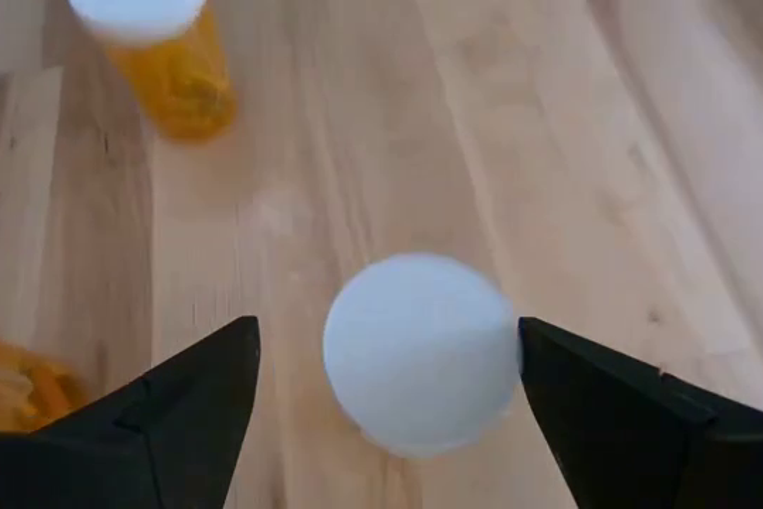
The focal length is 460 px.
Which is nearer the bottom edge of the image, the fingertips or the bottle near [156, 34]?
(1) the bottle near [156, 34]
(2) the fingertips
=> 2
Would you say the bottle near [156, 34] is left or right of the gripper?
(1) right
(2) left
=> 2
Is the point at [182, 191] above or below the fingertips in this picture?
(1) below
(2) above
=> 2
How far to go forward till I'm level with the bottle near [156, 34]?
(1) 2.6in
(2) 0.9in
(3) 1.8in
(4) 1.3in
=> 1
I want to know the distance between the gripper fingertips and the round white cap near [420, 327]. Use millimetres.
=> 8mm.
